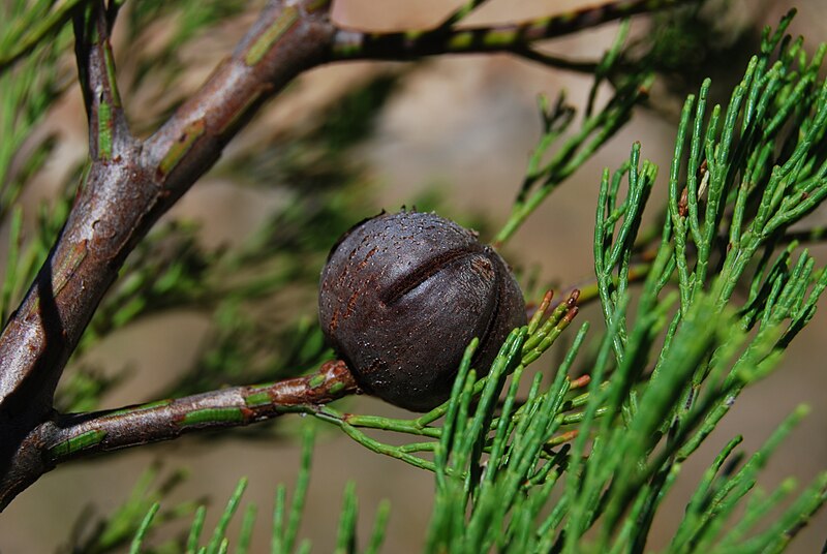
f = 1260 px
Find the true width of the brown seed cone seen at (416,304). Roughly is fine. Reply in plain English.
The brown seed cone seen at (416,304) has a width of 2 cm.
The small twig seen at (193,412) — how long is it? Roughly is fine. Reply in plain English.
Measured along its longest side, the small twig seen at (193,412) is about 3 cm.
what depth is the small twig seen at (193,412) at
Roughly is fine. Reply in plain English.
Measured from the camera, the small twig seen at (193,412) is 14 cm away.
